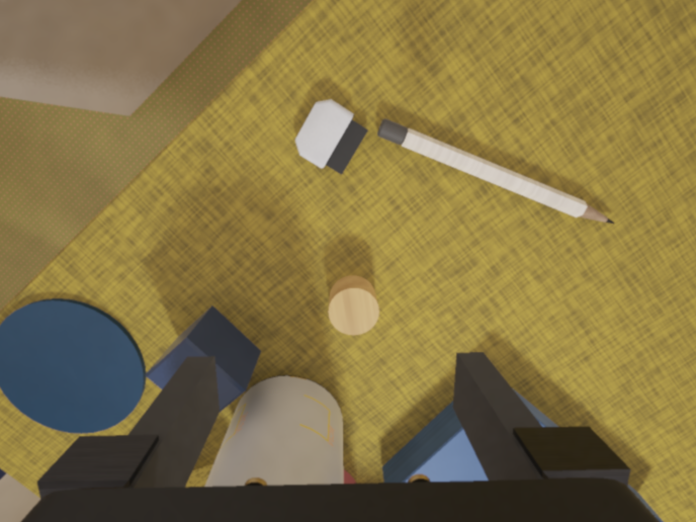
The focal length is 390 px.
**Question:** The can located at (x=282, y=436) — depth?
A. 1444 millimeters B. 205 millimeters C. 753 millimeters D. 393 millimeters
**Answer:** B

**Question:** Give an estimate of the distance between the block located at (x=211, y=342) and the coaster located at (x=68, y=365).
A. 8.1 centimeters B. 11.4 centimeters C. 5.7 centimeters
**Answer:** B

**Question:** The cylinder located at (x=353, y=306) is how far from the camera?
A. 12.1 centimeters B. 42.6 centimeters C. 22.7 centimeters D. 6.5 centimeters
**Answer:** C

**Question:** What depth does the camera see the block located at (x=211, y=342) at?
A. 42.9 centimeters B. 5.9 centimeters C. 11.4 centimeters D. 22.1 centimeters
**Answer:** D

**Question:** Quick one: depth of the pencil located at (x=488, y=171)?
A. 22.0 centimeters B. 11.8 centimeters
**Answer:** A

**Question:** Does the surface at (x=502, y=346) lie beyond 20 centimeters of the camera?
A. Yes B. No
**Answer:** A

